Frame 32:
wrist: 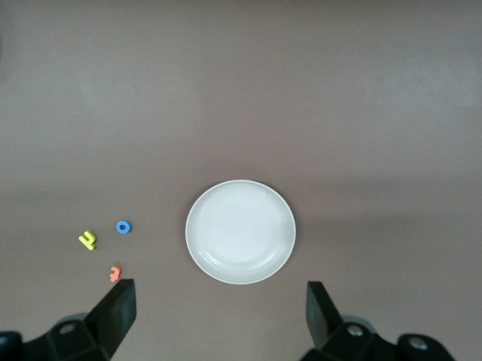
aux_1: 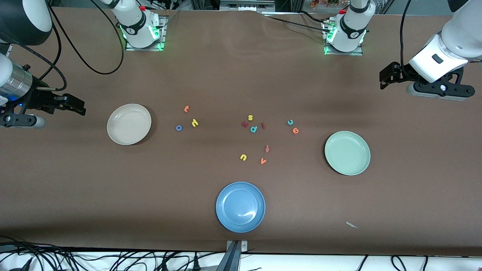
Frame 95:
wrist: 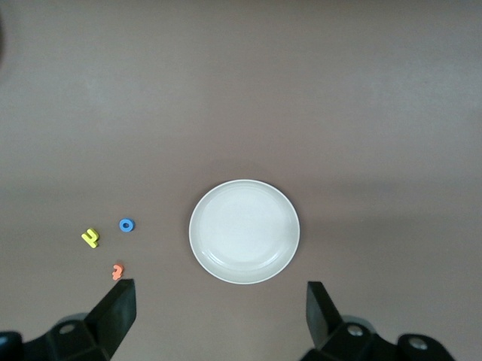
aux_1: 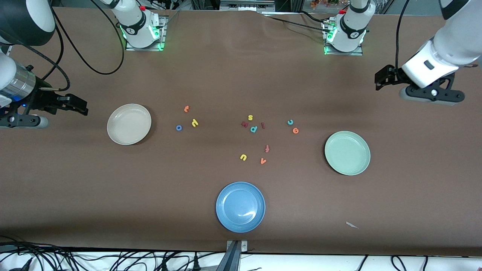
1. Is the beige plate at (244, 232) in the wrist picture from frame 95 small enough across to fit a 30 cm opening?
Yes.
